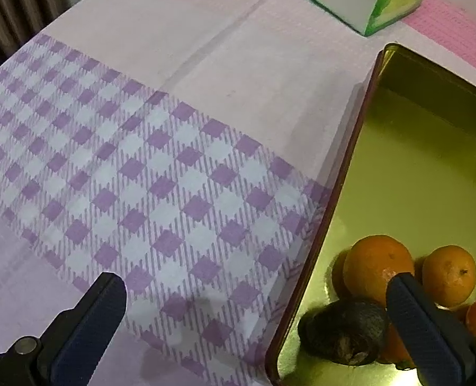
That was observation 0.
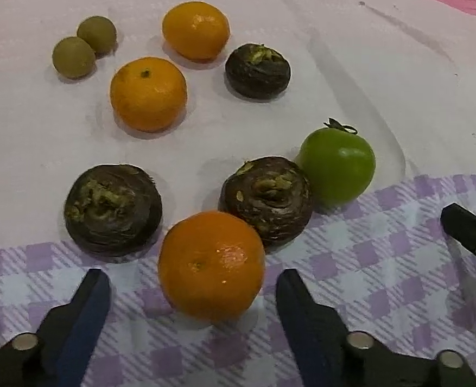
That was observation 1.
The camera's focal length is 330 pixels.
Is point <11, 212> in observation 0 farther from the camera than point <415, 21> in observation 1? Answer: no
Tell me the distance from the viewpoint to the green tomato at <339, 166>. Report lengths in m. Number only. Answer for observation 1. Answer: 0.141
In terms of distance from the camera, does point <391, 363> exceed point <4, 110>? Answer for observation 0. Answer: no
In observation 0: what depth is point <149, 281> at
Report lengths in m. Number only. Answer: 0.170
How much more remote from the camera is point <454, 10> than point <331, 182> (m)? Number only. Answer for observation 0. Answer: 0.123
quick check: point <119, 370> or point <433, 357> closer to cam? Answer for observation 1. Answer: point <119, 370>
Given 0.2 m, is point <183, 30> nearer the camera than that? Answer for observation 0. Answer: no
